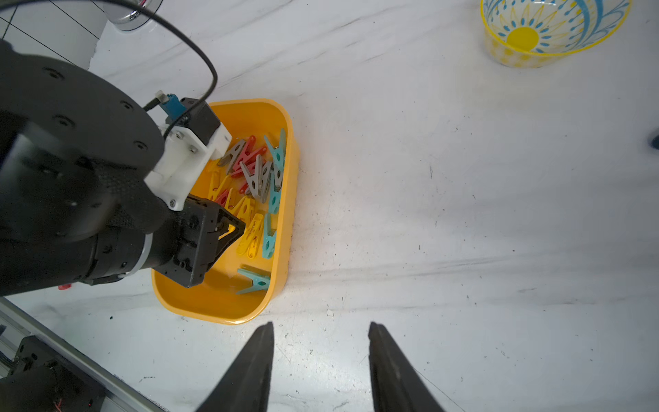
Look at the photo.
Input: What distance is there between the surface at (593, 104) and the small patterned bowl seen at (546, 32), in millimetres?
Output: Around 98 millimetres.
Input: Verify: the surface at (300, 125) has smaller depth from the camera than the surface at (571, 322).
Output: No.
Input: Tell me how far into the scene the small patterned bowl seen at (546, 32) sits, measured from the camera. Answer in millimetres.
Output: Around 277 millimetres.
